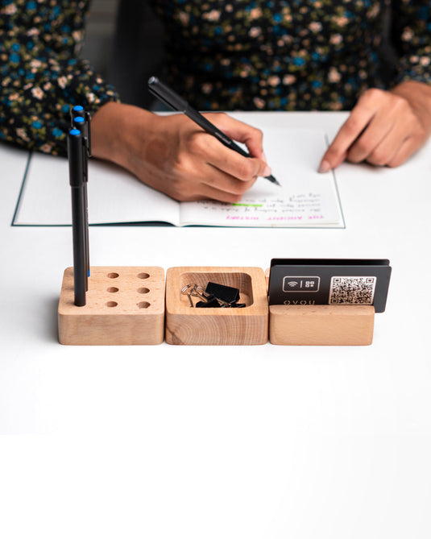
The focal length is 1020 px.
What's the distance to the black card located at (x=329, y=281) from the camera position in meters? 0.737 m
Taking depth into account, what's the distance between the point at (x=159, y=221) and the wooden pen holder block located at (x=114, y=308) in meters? 0.159 m
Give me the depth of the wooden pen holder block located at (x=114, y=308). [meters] 0.733 m
